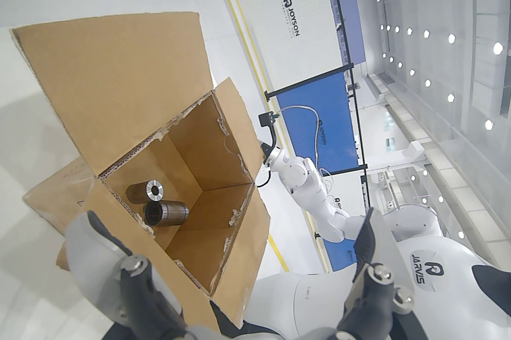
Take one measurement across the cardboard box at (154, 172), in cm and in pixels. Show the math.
Real span: about 41.6 cm
Edge pixels: (45, 180), (260, 166)
Apparent span = sqrt((260 - 45)^2 + (180 - 166)^2) = 215 px
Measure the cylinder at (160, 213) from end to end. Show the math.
Real span: about 8.3 cm
Edge pixels: (143, 213), (188, 213)
Apparent span = 188 - 143 = 45 px
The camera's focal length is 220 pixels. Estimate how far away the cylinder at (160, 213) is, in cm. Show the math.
Depth = focal length * real span / apparent span = 220 * 8.3 / 45 = 40.6 cm
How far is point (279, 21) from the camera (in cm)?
244.3
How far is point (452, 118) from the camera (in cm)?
523.0
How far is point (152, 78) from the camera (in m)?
0.248
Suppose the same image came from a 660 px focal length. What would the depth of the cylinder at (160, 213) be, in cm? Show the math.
Depth = focal length * real span / apparent span = 660 * 8.3 / 45 = 121.7 cm
